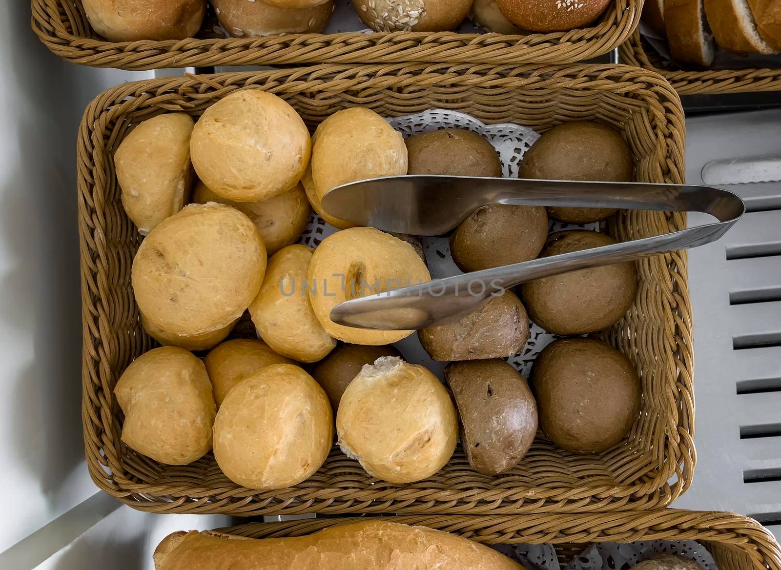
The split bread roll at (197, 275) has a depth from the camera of 40 cm.
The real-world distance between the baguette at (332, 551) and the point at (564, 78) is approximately 32 cm.
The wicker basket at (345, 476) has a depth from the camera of 44 cm.
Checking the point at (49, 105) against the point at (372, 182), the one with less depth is the point at (372, 182).
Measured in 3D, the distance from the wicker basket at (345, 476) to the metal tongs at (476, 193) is 19 cm.
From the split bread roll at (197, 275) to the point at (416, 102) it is 18 cm.
